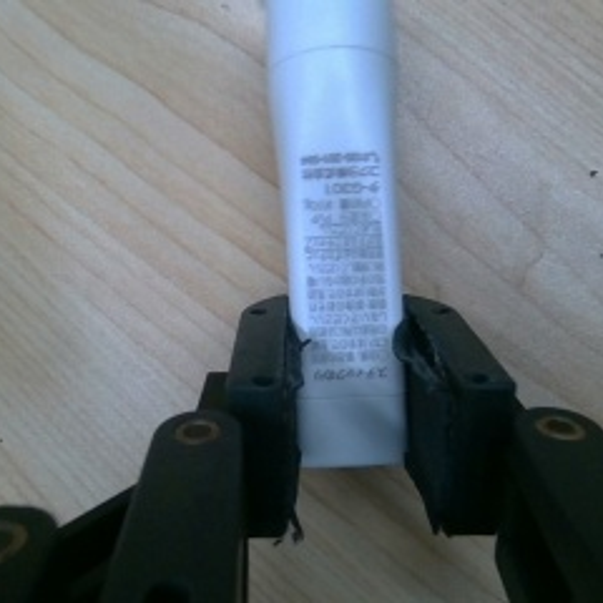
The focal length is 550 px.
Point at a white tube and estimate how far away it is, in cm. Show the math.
Location: (330, 33)
Edges: (286, 234), (394, 231)
Size in the image = sqrt((394 - 286)**2 + (234 - 231)**2) = 108 px
Physical size ~ 1.5 cm
Depth = focal length * physical size / size in the image = 550 * 1.5 / 108 = 7.6 cm
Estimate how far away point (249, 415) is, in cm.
6.9
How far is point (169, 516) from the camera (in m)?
0.06
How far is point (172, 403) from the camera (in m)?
0.11
